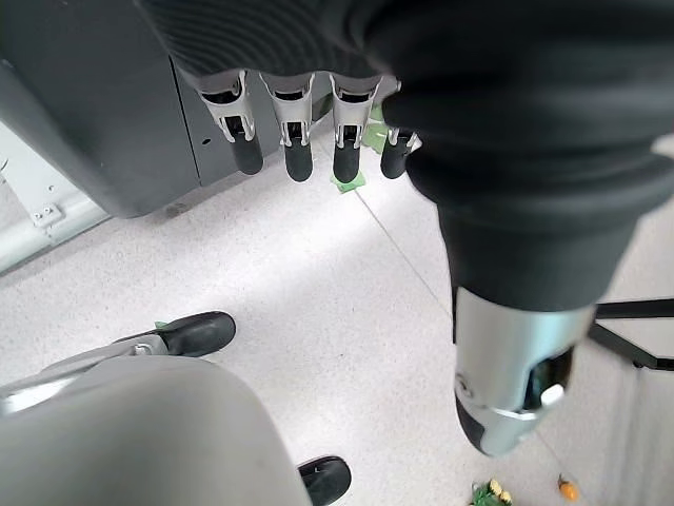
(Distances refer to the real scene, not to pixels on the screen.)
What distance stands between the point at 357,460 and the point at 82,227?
0.55 m

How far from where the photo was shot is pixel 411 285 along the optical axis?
63.8 centimetres

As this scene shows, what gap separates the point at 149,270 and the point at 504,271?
56.0 centimetres

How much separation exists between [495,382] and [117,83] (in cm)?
33.0

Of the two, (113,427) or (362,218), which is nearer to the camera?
(113,427)

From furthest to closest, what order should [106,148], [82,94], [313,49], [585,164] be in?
1. [106,148]
2. [82,94]
3. [313,49]
4. [585,164]

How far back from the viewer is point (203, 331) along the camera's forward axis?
49.7 cm

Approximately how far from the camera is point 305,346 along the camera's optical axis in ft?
1.83

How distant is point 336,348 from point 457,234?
1.731 ft

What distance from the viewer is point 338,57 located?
0.07m

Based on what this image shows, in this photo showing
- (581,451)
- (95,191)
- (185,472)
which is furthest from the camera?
(581,451)

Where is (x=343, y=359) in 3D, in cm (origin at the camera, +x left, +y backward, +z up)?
(0.1, -57.1, -15.3)

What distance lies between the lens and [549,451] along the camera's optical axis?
64.1cm

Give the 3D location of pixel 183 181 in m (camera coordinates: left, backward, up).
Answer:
(0.219, -0.450, 0.123)

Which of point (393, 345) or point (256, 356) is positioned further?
point (393, 345)

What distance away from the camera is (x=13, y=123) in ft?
0.83

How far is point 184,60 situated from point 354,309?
52.9 cm

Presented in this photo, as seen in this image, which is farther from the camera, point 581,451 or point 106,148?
point 581,451

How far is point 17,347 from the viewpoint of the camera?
44.6cm

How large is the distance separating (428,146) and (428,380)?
23.70 inches

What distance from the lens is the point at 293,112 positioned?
0.16m

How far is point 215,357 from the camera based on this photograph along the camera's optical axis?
0.52 m

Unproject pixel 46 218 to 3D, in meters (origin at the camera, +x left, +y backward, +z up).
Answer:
(0.393, -0.435, 0.071)
